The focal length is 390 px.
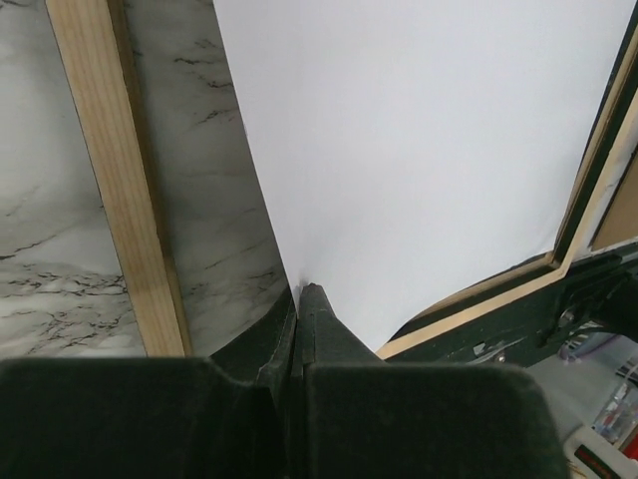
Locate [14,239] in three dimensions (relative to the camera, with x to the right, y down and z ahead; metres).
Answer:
(-0.110, -0.002, 0.138)

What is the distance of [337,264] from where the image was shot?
8.61 inches

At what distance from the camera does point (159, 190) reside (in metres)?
0.155

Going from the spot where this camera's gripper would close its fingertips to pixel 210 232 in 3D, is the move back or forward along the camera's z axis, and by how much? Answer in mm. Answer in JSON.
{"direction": "forward", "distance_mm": 26}

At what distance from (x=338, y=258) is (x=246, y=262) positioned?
5.2 cm

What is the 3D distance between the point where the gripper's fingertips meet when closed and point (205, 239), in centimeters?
5.7

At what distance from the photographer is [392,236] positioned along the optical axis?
0.231 meters

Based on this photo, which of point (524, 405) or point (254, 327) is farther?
point (254, 327)

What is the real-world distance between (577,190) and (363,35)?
0.233 metres

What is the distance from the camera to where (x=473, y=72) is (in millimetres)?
205

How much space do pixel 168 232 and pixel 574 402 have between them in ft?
2.460

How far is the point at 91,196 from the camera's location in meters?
0.144

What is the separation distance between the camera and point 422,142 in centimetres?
21.0

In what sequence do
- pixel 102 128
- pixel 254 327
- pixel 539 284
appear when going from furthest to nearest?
1. pixel 539 284
2. pixel 102 128
3. pixel 254 327

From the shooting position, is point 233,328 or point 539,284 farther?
point 539,284

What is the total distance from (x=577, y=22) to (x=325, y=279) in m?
0.209

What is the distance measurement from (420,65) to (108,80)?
0.138 metres

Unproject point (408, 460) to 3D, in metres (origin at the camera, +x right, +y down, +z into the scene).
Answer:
(0.006, 0.016, 0.029)

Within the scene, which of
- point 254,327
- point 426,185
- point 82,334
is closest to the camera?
point 254,327

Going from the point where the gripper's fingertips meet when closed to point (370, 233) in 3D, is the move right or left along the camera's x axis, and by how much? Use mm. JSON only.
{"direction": "right", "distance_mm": 34}

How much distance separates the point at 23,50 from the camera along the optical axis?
11.5 cm

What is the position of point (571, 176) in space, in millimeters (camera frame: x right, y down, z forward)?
(190, -52, 294)

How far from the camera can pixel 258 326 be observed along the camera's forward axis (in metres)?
0.098

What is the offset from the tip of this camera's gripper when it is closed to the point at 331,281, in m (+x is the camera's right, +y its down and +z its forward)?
(0.012, 0.002, 0.072)

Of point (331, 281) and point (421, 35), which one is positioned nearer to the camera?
point (421, 35)

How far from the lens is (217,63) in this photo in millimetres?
143

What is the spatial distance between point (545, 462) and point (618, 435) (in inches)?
47.05
